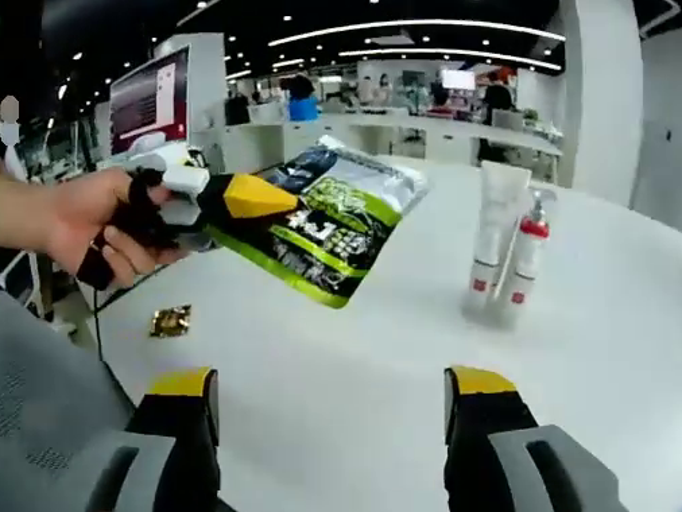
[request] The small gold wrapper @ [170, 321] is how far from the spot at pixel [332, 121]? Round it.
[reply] 276 cm
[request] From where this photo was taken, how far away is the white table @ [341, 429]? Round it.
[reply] 23 cm
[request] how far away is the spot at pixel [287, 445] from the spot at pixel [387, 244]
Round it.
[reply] 38 cm
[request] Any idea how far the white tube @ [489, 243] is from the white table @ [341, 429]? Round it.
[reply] 25 cm
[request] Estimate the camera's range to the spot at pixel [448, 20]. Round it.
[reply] 325 cm
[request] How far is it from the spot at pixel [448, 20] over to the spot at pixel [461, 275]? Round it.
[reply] 507 cm
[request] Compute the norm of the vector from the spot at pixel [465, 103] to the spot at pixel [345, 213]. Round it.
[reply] 490 cm
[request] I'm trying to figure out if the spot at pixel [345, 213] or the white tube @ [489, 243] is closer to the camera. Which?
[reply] the spot at pixel [345, 213]
